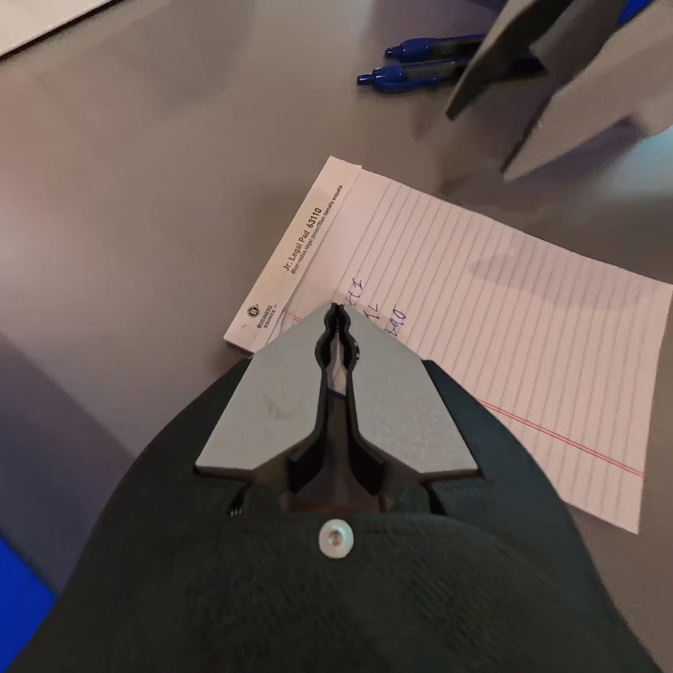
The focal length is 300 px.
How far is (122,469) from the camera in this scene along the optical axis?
5.45 inches

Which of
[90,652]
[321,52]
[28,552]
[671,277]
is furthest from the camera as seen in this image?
[321,52]

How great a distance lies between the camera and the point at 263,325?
155 mm

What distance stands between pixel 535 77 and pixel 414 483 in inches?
11.18

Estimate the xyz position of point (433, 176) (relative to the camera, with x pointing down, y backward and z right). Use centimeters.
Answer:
(-9.9, -18.2, 6.0)

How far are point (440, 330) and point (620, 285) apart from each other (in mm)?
107

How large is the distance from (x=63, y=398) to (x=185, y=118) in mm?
181

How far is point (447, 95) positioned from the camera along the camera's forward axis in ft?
0.65

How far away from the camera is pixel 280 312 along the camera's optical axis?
157mm

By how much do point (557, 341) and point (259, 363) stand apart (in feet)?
0.51

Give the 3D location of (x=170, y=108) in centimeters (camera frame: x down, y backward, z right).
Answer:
(-15.0, -19.3, -10.9)

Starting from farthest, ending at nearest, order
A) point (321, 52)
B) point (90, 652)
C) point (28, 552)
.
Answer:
point (321, 52), point (28, 552), point (90, 652)

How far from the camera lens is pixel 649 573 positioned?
130mm

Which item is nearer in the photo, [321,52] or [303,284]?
[303,284]

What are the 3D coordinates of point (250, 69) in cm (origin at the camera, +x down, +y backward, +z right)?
(-18.5, -20.3, -6.0)

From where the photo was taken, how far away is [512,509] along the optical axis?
58 mm

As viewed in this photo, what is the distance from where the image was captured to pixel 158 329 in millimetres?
155

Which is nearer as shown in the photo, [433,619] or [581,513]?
[433,619]

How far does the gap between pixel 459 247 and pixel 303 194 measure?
9.7 centimetres

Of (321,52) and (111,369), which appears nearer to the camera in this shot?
(111,369)

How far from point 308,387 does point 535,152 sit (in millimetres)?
124

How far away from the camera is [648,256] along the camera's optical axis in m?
0.17

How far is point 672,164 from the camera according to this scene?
187 mm
